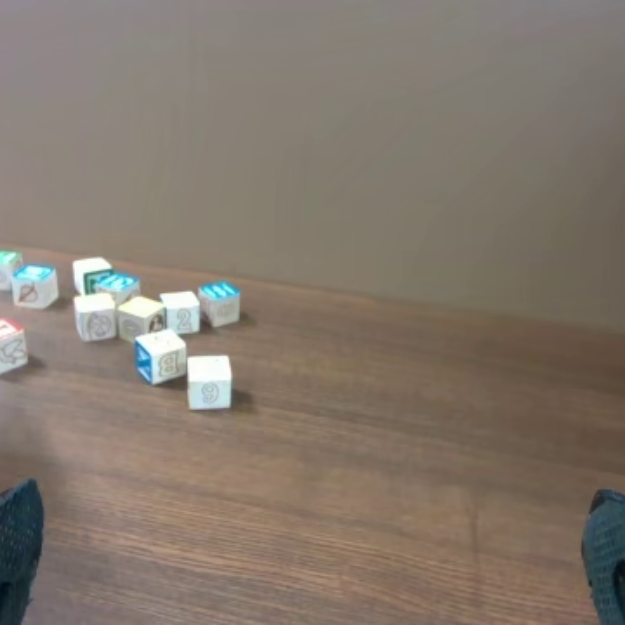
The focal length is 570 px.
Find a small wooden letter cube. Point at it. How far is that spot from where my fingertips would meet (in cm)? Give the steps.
Where the fingertips would meet: pixel (312, 518), depth ≈ 9.5 cm
Small wooden letter cube: pixel (94, 306), depth ≈ 48.3 cm
Ahead = object depth − fingertip depth = 48.3 − 9.5 = 38.8 cm
Right of the fingertips ≈ -18.8 cm
Down from the fingertips ≈ -3.9 cm
Distance = √(ahead² + right² + down²) = √(38.8² + (-18.8)² + (-3.9)²) = 43.3 cm
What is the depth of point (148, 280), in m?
0.616
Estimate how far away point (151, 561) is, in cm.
29.5
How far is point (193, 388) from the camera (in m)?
0.409
